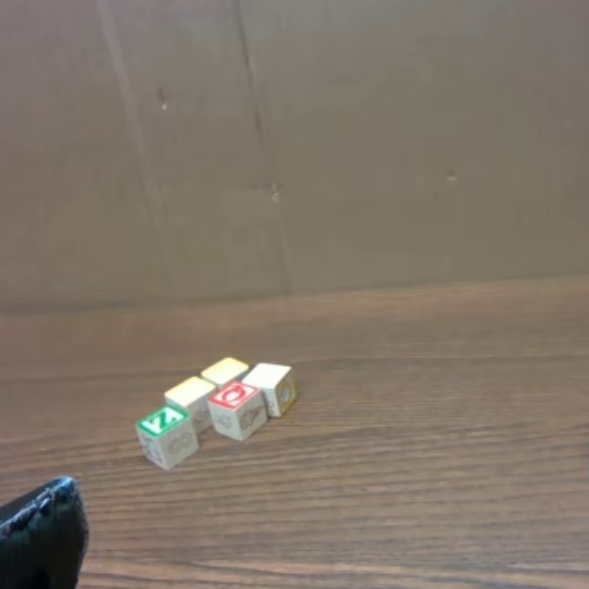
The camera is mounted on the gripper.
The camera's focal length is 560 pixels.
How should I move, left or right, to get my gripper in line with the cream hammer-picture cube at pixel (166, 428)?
For the cream hammer-picture cube at pixel (166, 428), it's left.
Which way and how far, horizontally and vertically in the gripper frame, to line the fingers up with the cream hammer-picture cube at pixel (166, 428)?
The alignment correction needed for the cream hammer-picture cube at pixel (166, 428) in the gripper's own frame is 13.1 cm to the left and 17.1 cm down.
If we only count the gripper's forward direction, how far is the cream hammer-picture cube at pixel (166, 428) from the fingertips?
Something like 24.8 cm.
